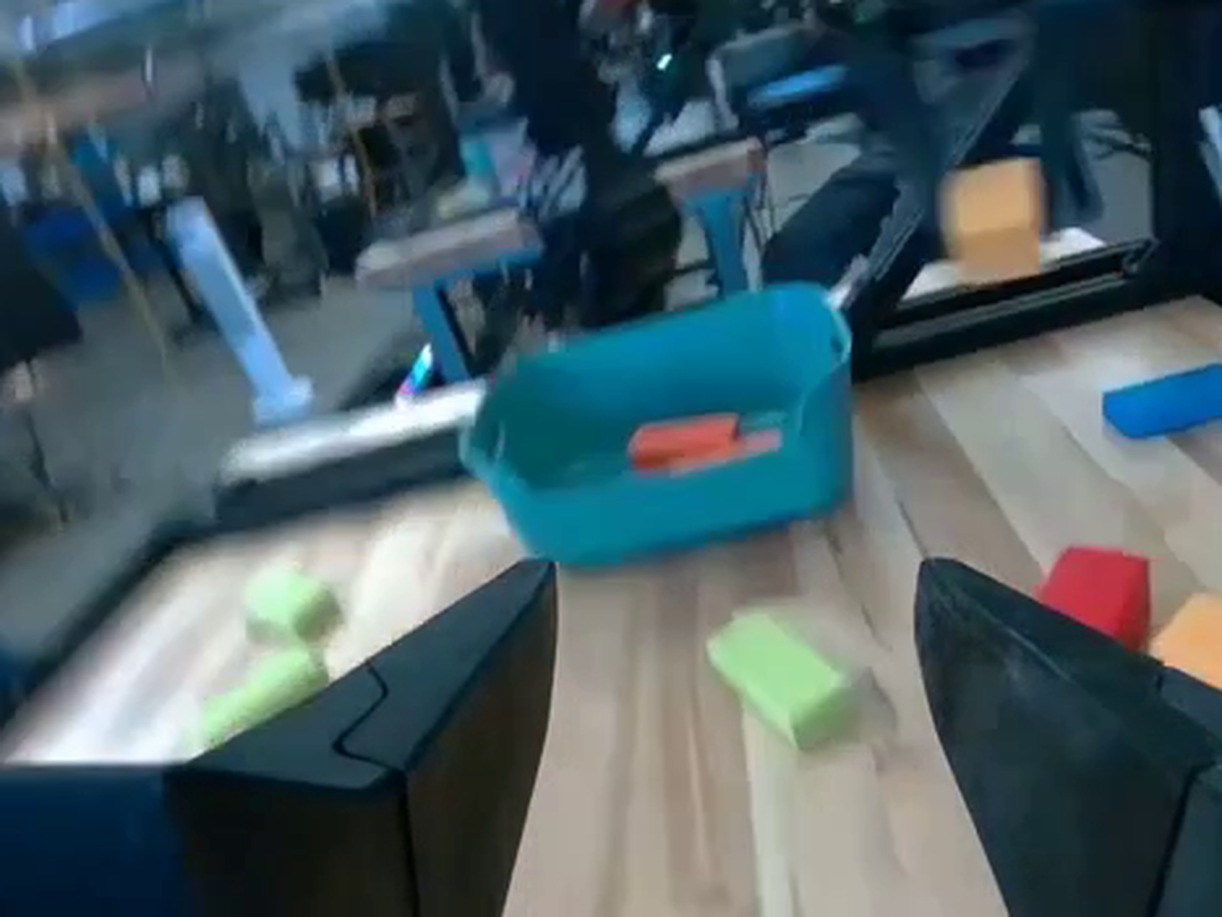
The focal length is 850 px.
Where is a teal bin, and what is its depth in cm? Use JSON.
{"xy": [748, 356], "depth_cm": 51.6}
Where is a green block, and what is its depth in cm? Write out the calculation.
Location: (787, 683)
Edge pixels: (756, 710), (807, 648)
Size in the image = sqrt((807 - 756)**2 + (710 - 648)**2) = 80 px
True size ~ 3.2 cm
Depth = focal length * true size / size in the image = 850 * 3.2 / 80 = 34.0 cm
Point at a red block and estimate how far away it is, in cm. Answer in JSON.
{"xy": [1095, 589], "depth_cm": 29.2}
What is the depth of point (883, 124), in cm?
31.8
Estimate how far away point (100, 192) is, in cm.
439.8
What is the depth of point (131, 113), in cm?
442.0
